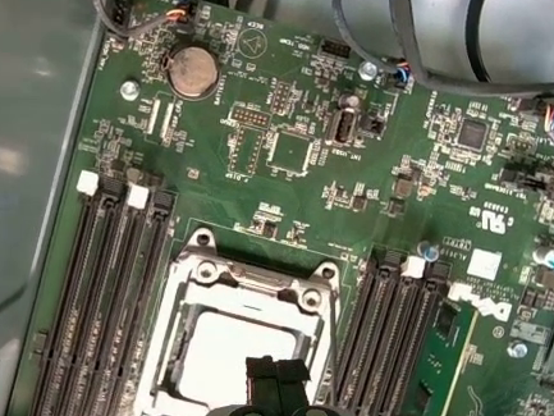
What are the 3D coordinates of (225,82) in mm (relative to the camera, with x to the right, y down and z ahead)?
(-22, -53, 210)

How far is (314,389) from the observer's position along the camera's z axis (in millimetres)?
228

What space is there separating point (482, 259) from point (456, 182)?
0.119 ft

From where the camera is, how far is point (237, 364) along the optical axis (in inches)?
8.52

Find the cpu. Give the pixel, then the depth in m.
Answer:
[214, 348], 0.214 m

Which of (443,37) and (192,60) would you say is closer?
(192,60)

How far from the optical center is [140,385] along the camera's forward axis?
8.69 inches

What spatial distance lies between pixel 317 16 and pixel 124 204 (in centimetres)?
11.9

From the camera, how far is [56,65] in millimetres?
171

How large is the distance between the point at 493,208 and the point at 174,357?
0.504ft

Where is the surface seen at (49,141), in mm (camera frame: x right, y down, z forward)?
(-86, -25, 185)

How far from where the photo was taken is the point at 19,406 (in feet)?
0.715

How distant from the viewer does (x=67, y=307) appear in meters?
0.211

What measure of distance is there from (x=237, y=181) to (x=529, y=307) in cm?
14.2

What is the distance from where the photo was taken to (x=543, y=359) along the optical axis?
23.8 cm

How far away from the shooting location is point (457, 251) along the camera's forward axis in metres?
0.228

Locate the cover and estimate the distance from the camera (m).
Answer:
(259, 275), 0.215 m
